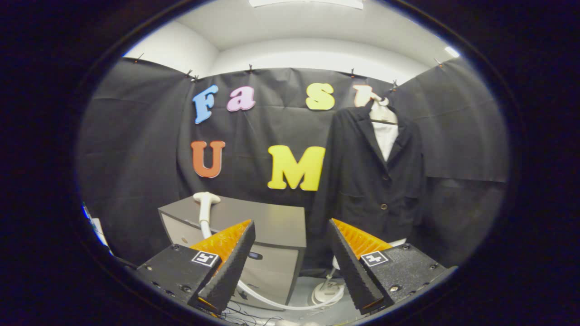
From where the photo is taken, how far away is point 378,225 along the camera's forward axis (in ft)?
1.449

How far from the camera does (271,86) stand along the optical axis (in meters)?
0.895

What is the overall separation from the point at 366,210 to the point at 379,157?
0.226m

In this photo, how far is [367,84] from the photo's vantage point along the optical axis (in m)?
0.904

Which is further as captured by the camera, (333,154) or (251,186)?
(251,186)

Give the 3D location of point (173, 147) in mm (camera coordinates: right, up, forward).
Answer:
(-959, 163, 855)

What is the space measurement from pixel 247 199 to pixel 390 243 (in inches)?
36.10

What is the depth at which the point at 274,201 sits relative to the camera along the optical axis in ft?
3.112

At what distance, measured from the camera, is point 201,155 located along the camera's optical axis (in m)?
0.928

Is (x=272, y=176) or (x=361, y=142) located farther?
(x=272, y=176)

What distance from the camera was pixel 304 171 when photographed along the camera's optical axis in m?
0.916

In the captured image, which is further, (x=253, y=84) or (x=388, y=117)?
(x=253, y=84)

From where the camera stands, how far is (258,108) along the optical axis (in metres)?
0.903

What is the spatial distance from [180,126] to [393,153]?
55.97 inches

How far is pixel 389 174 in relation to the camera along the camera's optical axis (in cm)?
46.0

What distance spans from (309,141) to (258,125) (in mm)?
350

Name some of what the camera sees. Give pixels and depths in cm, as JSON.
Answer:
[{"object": "grey cabinet", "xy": [272, 222], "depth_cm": 45.2}]

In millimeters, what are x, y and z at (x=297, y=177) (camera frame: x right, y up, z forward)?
(18, -87, 920)
